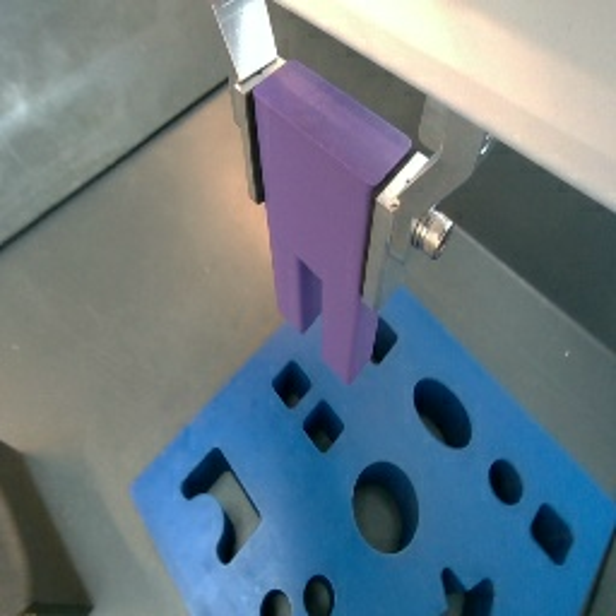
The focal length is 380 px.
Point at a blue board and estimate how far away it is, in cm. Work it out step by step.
Pixel: (492, 508)
Endpoints: (162, 453), (564, 453)
Apparent span = 564 - 162 = 402 px
True span ≈ 27.3 cm
Depth = focal length × true span / apparent span = 380 × 27.3 / 402 = 25.8 cm
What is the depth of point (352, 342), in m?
0.159
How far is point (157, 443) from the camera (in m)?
0.305
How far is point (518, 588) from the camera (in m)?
0.221
